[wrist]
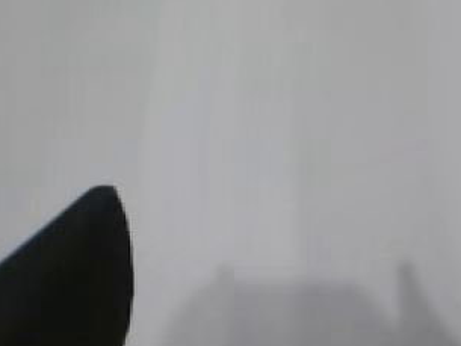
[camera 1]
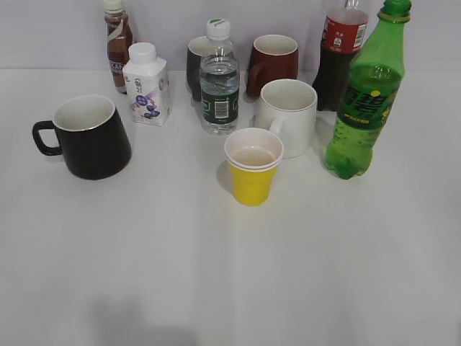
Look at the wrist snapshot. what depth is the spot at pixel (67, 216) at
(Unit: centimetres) around 11.1 cm
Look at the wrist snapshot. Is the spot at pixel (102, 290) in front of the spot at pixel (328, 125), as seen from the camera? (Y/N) Y
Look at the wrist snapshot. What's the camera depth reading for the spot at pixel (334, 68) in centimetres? around 33.8 cm
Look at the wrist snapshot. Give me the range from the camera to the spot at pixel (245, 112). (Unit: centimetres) around 33.3 cm
